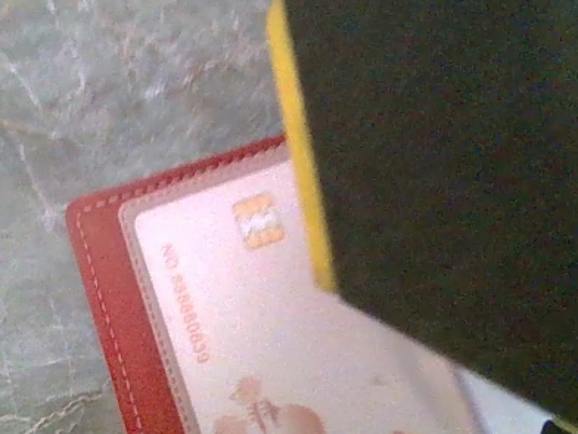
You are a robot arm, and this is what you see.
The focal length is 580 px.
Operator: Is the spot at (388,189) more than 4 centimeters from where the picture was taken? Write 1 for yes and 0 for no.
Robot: 1
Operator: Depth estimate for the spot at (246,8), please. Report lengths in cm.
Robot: Roughly 14.9 centimeters from the viewpoint.
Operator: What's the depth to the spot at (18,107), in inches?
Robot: The depth is 5.6 inches.
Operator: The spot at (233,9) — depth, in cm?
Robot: Approximately 14.9 centimeters.
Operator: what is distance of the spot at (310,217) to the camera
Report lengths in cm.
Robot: 6.6 centimeters or so.
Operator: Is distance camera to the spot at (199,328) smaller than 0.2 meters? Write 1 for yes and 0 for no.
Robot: 1
